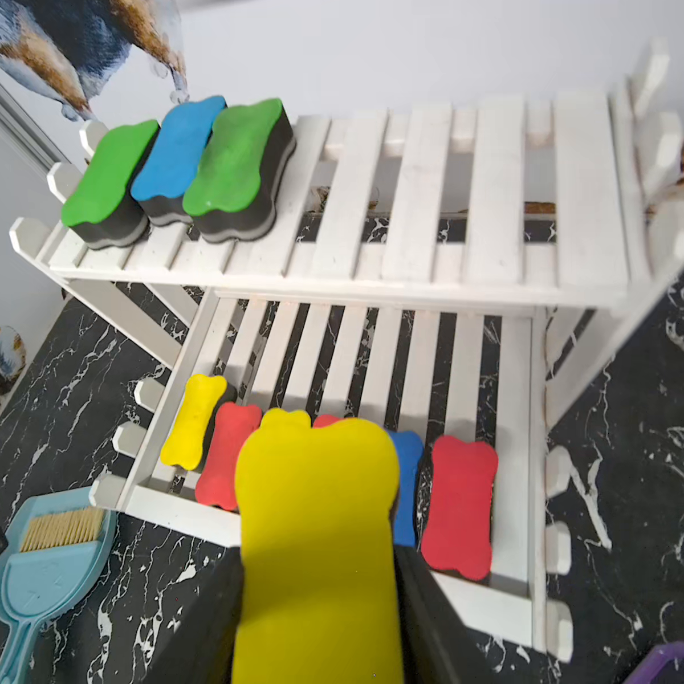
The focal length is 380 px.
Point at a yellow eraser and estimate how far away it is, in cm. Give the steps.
Location: (318, 480)
Edges: (241, 546), (392, 546)
Size in pixels = 392 - 241 = 151 px
Actual size ≈ 3.4 cm
Depth = focal length × actual size / size in pixels = 380 × 3.4 / 151 = 8.6 cm
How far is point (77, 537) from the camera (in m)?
0.436
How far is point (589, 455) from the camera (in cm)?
34.9
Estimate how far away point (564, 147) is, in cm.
15.5
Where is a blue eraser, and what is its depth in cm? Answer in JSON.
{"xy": [162, 181], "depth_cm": 18.7}
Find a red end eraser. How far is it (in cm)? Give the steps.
Location: (455, 547)
Edges: (430, 504), (490, 511)
Size in pixels = √((490 - 430)² + (511 - 504)²) = 60 px
Actual size ≈ 3.3 cm
Depth = focal length × actual size / size in pixels = 380 × 3.3 / 60 = 20.9 cm
